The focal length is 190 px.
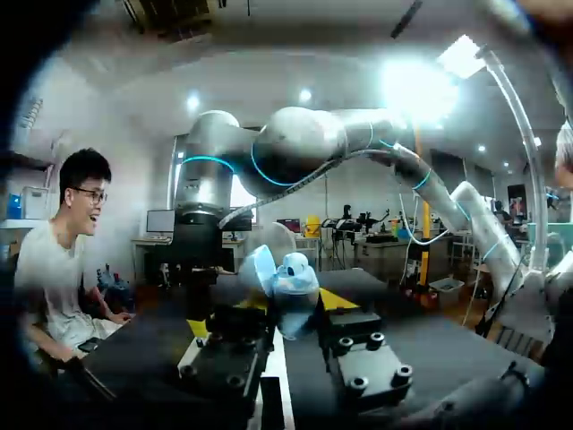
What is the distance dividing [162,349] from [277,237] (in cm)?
117.2

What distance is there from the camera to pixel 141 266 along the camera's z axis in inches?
81.07

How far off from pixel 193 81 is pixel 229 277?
2241 mm

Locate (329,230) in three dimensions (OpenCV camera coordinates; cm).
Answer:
(45.0, 15.1, 246.0)

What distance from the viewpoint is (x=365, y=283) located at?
56.0 centimetres

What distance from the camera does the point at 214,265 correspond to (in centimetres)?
25.1

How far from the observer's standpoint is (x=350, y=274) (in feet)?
2.199

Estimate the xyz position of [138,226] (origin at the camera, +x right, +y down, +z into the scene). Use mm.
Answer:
(-2346, 104, 2104)

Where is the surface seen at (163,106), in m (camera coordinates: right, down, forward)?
(-1.811, -1.558, 1.769)

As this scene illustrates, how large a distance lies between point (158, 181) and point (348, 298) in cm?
335.2

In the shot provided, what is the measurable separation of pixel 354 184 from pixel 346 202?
31.5cm

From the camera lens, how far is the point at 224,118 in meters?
0.279

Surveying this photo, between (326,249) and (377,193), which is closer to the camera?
(326,249)

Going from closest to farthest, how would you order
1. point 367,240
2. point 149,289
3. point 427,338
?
point 427,338, point 367,240, point 149,289

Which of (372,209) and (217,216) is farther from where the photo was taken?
(372,209)

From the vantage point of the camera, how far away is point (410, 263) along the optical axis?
1.516m

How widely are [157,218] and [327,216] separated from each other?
8.559 ft

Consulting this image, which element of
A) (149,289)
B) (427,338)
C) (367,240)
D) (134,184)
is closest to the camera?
(427,338)

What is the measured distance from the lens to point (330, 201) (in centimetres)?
285.0

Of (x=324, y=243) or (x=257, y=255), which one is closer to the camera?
(x=257, y=255)

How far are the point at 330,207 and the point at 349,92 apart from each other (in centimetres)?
172.3

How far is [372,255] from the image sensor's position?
151.3cm

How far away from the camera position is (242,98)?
2.064 m
